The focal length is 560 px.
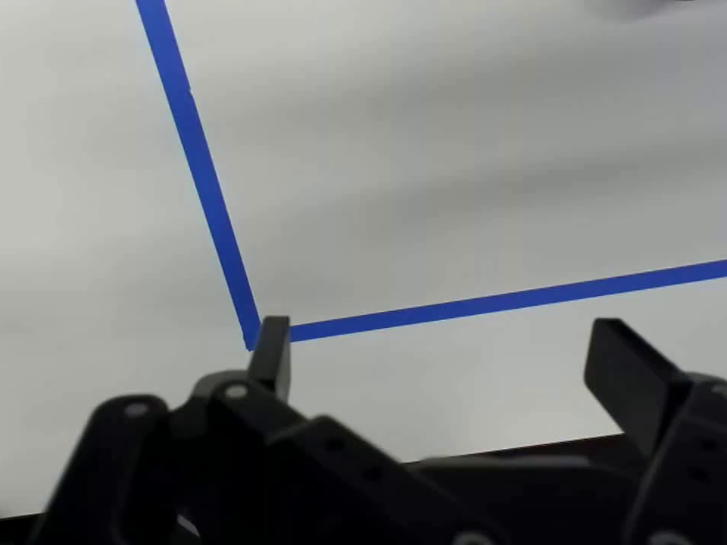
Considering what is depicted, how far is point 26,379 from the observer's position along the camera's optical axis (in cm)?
65.5

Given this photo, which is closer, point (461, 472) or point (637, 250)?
point (461, 472)

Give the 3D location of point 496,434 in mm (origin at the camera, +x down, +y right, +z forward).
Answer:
(216, 175, 748)

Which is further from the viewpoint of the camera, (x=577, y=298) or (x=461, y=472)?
(x=577, y=298)

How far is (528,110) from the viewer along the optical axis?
1.723ft

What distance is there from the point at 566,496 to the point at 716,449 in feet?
0.09

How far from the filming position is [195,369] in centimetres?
66.0

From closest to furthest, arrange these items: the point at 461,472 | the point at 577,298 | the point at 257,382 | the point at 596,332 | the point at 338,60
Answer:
1. the point at 461,472
2. the point at 257,382
3. the point at 596,332
4. the point at 338,60
5. the point at 577,298

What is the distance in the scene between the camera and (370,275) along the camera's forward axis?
0.61 meters

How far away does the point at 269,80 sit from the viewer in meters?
0.49

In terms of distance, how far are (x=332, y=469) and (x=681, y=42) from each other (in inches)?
21.81

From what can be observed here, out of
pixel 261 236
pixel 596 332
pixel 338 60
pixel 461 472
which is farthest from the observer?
pixel 261 236

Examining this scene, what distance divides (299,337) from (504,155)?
0.985 ft

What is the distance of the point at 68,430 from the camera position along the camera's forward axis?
70.3cm

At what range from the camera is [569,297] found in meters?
0.63

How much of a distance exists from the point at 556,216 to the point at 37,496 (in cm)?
78.6

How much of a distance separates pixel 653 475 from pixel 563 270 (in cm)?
55.8

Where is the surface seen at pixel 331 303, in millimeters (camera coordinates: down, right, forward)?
(35, -37, 622)

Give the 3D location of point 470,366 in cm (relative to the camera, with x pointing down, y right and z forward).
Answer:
(11.4, 12.9, 68.1)

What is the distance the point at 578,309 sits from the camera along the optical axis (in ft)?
2.11

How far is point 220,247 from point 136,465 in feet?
1.66

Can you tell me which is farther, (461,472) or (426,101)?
(426,101)

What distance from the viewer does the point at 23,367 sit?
25.39 inches
